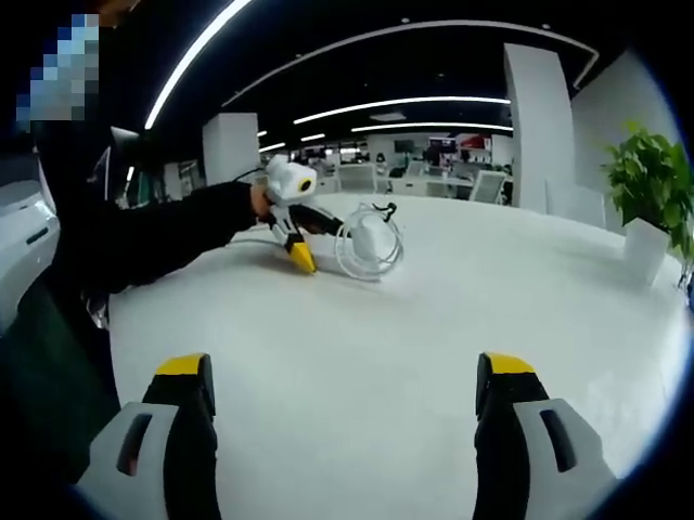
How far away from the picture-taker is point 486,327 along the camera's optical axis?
19.4cm

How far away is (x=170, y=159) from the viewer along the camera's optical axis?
427.7 centimetres

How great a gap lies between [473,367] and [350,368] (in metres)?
0.103

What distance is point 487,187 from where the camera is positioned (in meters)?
1.454

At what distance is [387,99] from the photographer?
4.012 meters

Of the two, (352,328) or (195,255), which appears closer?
(352,328)

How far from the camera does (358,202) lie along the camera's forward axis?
0.920 metres

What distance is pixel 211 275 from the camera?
35.3cm

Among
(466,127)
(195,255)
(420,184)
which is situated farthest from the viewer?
(466,127)

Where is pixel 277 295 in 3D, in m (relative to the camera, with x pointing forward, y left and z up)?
(0.287, 0.090, -0.048)

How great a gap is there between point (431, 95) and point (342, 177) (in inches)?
125.05

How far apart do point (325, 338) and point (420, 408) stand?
110 mm

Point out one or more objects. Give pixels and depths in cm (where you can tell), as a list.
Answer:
- charger [367,234]: 27.5 cm
- plant [648,190]

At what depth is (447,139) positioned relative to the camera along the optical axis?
4.425 m

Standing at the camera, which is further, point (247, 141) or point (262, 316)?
point (247, 141)

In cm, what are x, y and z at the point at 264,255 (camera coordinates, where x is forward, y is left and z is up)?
(42.8, 16.1, 0.6)

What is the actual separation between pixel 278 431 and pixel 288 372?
5.8 cm

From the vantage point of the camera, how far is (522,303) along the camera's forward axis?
217 mm
